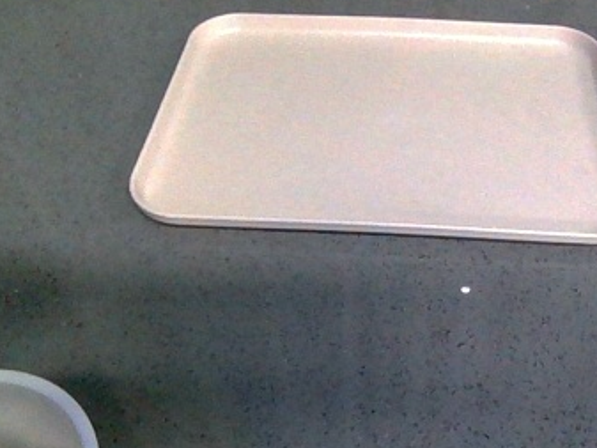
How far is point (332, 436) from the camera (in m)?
0.330
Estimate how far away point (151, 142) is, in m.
0.457
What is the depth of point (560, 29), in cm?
56.9
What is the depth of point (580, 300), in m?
0.385
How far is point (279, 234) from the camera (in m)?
0.412
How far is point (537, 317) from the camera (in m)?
0.378
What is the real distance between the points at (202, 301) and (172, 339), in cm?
2.8
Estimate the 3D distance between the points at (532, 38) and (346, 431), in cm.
39.0
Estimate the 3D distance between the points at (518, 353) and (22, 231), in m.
0.298
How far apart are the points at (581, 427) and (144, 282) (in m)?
0.246
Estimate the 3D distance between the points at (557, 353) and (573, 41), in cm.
29.8
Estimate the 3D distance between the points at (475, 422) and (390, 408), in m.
0.042
